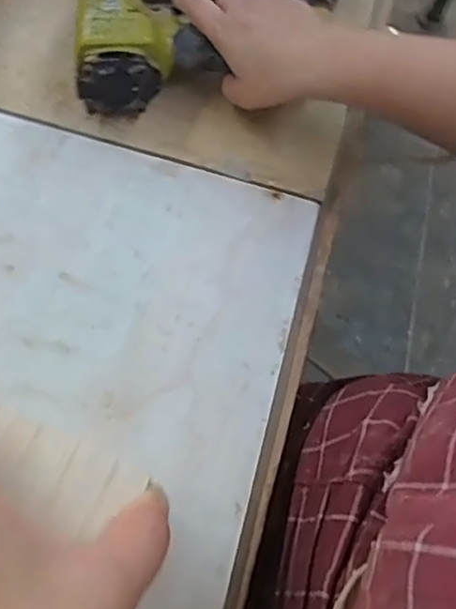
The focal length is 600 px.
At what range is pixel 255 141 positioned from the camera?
1.452 ft

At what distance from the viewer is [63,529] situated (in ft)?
0.61

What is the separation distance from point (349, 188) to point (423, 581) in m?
1.02

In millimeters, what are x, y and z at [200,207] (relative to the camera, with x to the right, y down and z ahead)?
(-20, -70, 422)

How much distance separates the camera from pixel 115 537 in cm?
19.4

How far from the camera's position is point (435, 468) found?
245 mm

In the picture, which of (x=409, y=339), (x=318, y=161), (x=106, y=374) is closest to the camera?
(x=106, y=374)

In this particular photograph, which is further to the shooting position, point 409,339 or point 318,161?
point 409,339

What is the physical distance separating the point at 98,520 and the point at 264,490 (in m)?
0.18

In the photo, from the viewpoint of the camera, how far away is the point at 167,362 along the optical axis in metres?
0.37

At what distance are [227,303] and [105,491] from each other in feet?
0.66

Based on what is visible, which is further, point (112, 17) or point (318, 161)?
point (318, 161)

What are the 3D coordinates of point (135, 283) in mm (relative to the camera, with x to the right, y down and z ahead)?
(-62, -14, 393)

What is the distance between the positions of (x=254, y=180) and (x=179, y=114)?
0.08 m

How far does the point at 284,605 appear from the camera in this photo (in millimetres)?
351

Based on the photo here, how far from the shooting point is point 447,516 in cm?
20.5

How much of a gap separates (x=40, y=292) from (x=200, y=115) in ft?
0.60

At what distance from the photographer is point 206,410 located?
0.36 metres

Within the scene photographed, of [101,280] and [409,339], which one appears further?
[409,339]

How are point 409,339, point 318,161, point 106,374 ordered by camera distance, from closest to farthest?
point 106,374, point 318,161, point 409,339

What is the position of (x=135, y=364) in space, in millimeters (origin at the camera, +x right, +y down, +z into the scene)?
(-58, 37, 371)

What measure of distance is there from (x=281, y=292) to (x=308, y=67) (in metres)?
0.15

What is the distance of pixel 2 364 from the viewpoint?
36.1cm
